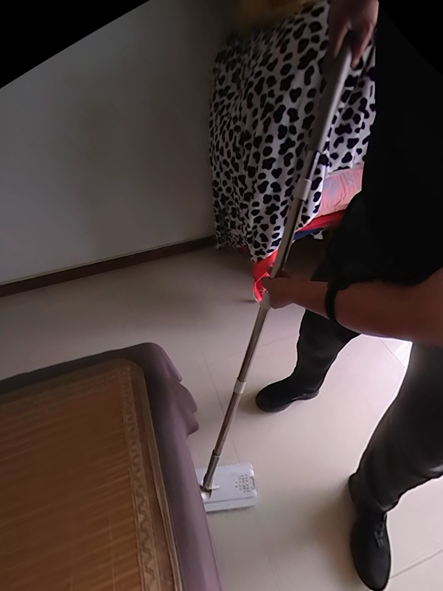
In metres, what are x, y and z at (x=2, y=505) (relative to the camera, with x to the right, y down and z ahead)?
(-0.366, 0.350, 0.440)

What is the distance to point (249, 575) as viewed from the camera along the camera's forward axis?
2.409 ft

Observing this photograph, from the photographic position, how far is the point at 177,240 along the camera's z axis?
1595mm

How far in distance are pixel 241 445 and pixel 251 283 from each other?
933 millimetres

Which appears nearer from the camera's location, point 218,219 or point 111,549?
point 111,549

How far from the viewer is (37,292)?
1.499 meters

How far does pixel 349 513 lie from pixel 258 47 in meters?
1.405

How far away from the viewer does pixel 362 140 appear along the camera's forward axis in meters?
0.767

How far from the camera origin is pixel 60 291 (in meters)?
1.552

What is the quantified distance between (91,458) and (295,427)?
2.432 ft

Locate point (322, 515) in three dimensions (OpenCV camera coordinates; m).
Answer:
(0.316, 0.688, 0.827)

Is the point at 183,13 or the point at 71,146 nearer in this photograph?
the point at 71,146

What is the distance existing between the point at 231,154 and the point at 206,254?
744mm

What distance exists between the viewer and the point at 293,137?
727mm

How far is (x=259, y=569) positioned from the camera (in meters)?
0.747

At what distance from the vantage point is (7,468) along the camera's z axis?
1.564 feet

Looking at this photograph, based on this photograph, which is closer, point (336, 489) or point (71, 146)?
point (71, 146)

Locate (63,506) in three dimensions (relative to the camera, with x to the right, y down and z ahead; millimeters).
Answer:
(-264, 353, 442)

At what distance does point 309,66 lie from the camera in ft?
2.099

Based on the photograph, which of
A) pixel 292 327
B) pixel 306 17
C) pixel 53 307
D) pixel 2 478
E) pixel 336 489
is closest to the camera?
pixel 2 478

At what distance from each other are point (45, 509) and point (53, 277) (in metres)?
1.267

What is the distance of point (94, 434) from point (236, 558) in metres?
0.604

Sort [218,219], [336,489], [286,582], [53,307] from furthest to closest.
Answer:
[53,307] > [218,219] > [336,489] > [286,582]
